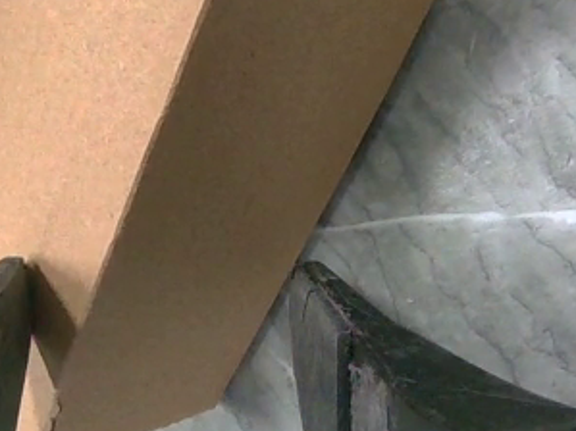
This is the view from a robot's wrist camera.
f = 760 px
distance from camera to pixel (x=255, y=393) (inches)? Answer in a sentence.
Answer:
From where the picture was taken, pixel (x=255, y=393) is about 7.2 in away.
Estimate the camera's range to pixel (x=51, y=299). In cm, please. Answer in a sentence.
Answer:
Measured from the camera, pixel (x=51, y=299) is 13.6 cm away.
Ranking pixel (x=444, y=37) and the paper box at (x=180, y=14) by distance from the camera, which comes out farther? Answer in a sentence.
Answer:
Ranking pixel (x=444, y=37) and the paper box at (x=180, y=14) by depth, the farther comes out as pixel (x=444, y=37).
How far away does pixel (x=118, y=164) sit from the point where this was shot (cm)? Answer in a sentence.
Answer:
In camera coordinates, pixel (x=118, y=164) has a depth of 11.8 cm.
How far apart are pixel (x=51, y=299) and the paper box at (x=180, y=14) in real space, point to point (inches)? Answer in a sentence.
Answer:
The real-world distance between pixel (x=51, y=299) and the paper box at (x=180, y=14) is approximately 2.4 in.
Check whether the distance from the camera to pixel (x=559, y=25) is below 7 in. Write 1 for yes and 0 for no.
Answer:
1
